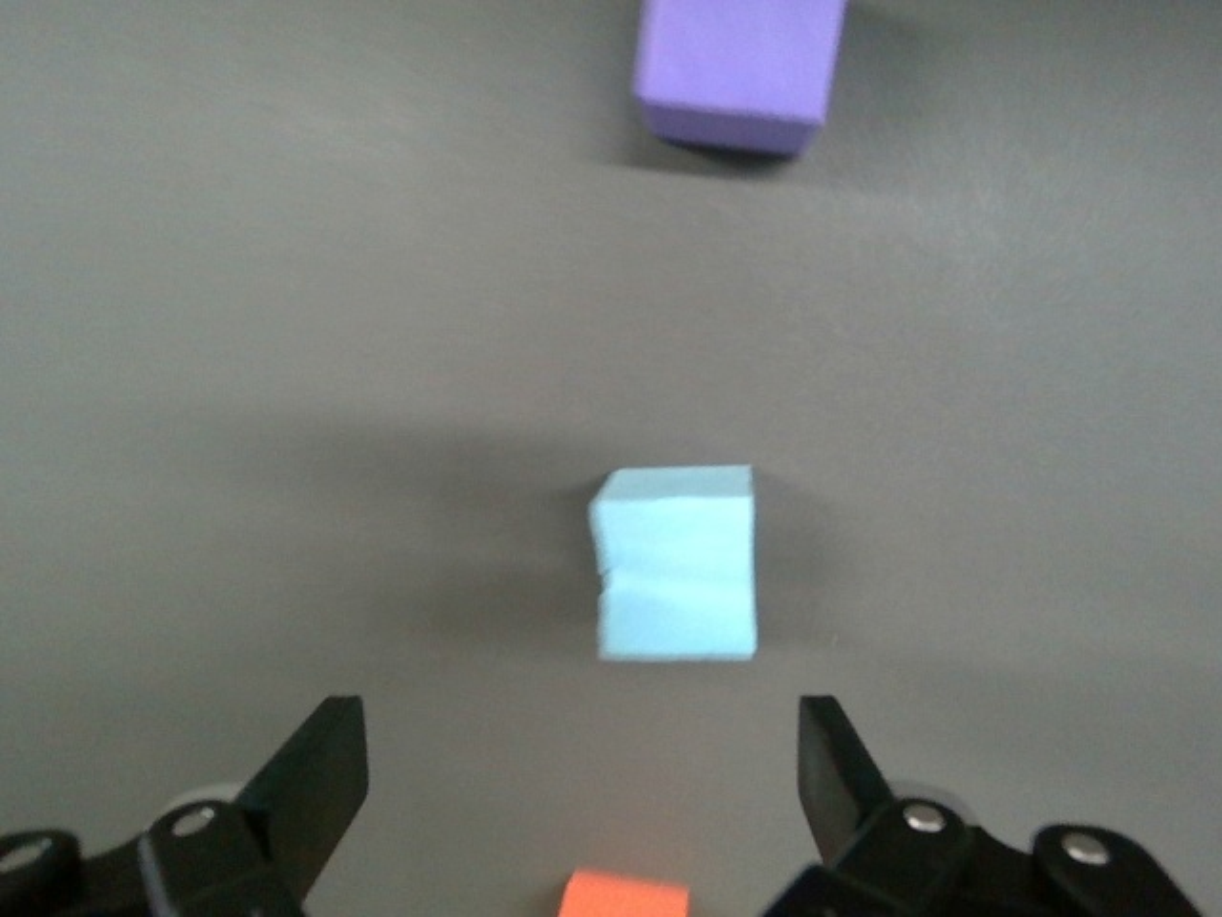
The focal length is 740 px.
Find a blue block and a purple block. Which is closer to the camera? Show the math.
Blue block: at (674, 568), depth ≈ 28.0 cm
Purple block: at (739, 65), depth ≈ 24.1 cm
Depths: 24.1 < 28.0
Closer to the camera: purple block
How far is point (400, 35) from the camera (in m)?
0.306
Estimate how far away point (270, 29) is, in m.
0.313
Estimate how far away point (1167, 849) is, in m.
0.334
